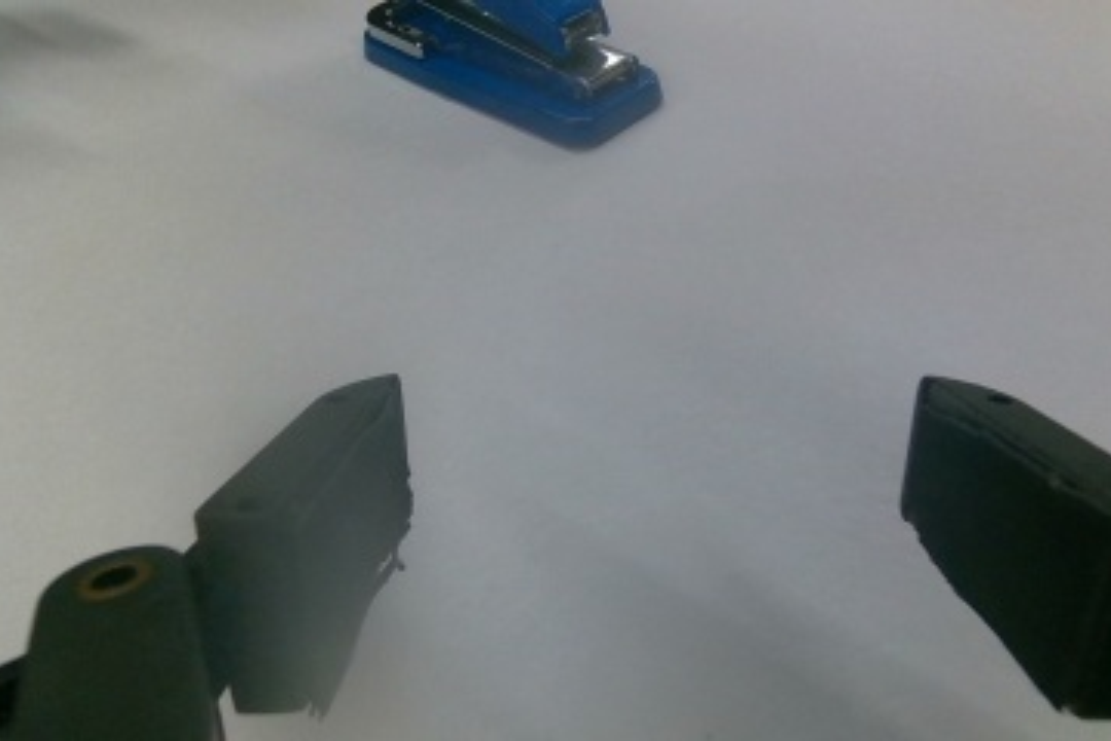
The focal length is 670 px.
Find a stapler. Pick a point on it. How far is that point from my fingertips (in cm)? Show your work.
Where the fingertips would meet: pixel (647, 408), depth ~ 11.2 cm
Stapler: pixel (516, 57), depth ~ 24.4 cm
Ahead = object depth - fingertip depth = 24.4 - 11.2 = 13.2 cm
Right of the fingertips ~ -3.7 cm
Down from the fingertips ~ -12.1 cm
Distance = sqrt(ahead**2 + right**2 + down**2) = sqrt(13.2**2 + (-3.7)**2 + (-12.1)**2) = 18.3 cm
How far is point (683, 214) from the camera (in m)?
0.210
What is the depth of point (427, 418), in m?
0.165
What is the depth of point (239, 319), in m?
0.190
